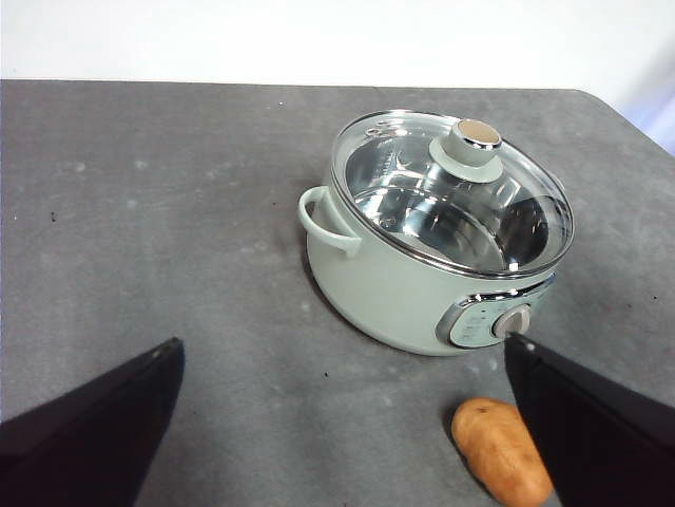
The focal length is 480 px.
<question>If a left-to-right scan line sweeps across the photo, does it pass the gripper before or after the potato?</question>
<answer>before</answer>
<question>Which side should I shove the knob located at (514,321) from, left or right, so it slides out of the frame across the more distant side edge?</question>
<answer>right</answer>
